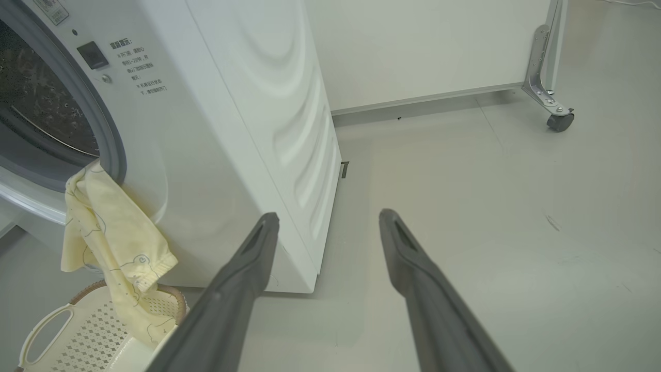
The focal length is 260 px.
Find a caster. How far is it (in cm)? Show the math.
Location: (557, 119)
Edges: (547, 124), (571, 122)
Size in the image = √((571 - 547)² + (124 - 122)²) = 24 px
Physical size ≈ 6.5 cm
Distance from the camera = focal length · physical size / size in the image = 260 · 6.5 / 24 = 70.4 cm
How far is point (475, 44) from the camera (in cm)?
76.9
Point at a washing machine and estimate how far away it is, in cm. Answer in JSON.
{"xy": [232, 129], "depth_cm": 29.3}
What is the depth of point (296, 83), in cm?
49.3
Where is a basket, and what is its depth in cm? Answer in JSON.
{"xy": [78, 336], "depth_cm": 48.4}
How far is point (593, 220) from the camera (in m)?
0.52
